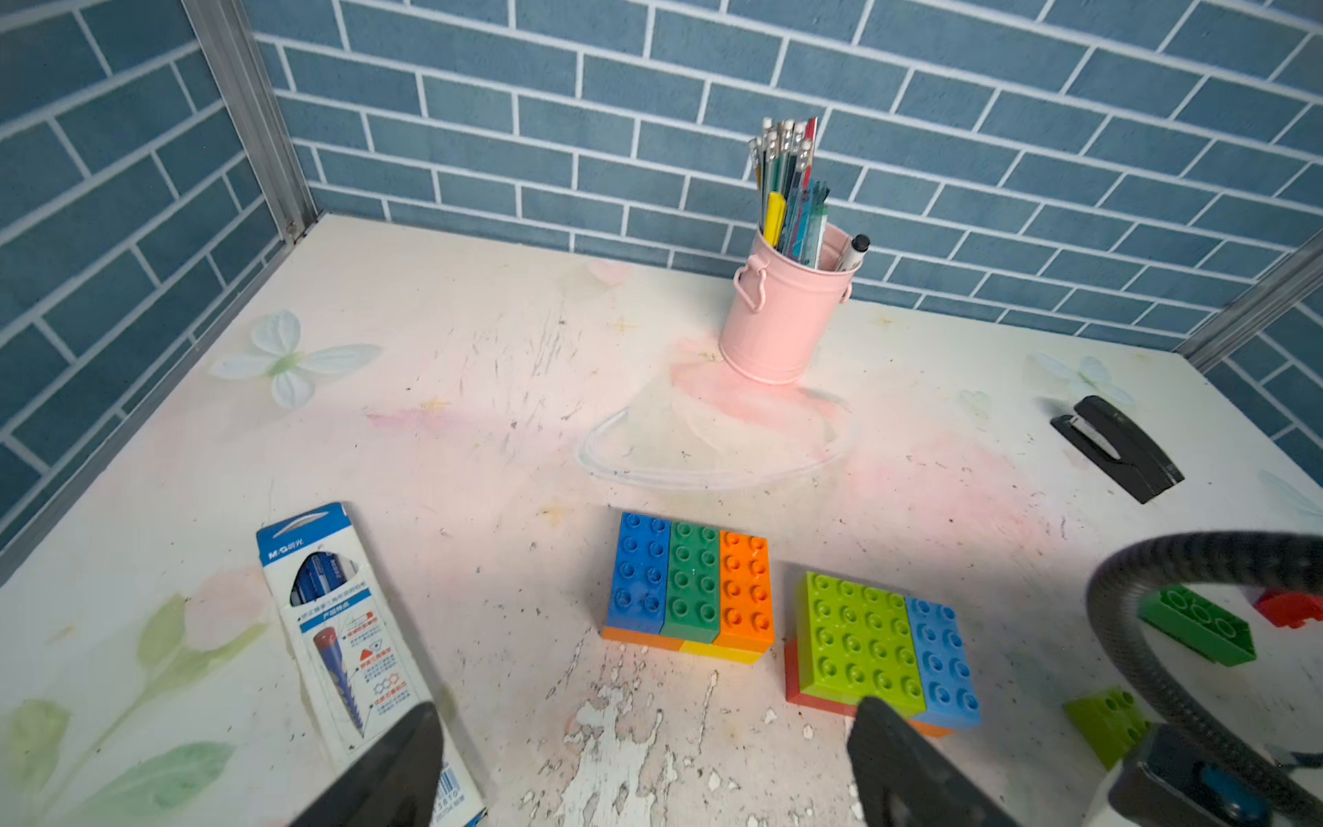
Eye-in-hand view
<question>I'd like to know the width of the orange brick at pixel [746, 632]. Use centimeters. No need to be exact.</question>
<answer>3 centimeters</answer>
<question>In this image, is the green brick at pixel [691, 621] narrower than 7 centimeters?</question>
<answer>yes</answer>
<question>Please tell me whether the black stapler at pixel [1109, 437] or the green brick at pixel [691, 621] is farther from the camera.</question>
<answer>the black stapler</answer>
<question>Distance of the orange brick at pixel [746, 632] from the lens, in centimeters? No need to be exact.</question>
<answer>26 centimeters</answer>
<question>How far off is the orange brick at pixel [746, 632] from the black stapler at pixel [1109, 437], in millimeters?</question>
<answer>444 millimeters</answer>
